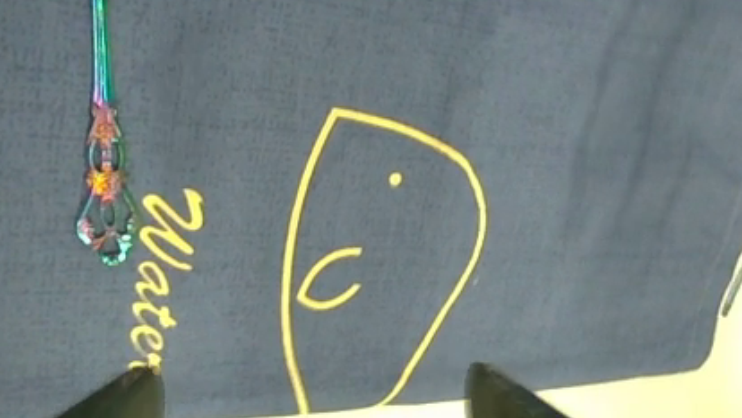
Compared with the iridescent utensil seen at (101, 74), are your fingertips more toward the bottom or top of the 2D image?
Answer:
bottom
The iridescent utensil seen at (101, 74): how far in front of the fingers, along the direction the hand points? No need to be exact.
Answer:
approximately 0.15 m
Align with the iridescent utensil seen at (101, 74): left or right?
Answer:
left
